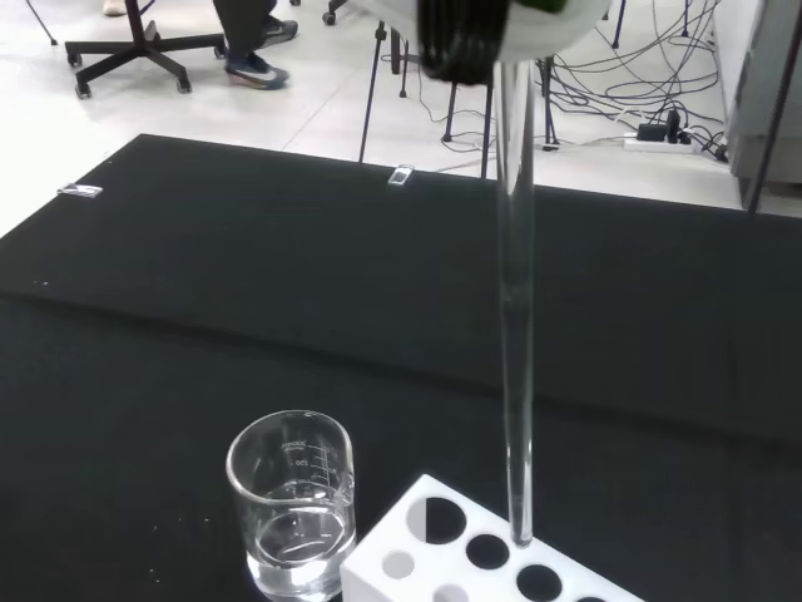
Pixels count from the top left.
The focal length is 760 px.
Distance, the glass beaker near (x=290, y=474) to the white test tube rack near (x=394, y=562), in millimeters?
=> approx. 114 millimetres
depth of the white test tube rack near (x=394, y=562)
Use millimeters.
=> approx. 374 millimetres
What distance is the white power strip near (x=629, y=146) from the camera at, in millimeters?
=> approx. 2671 millimetres
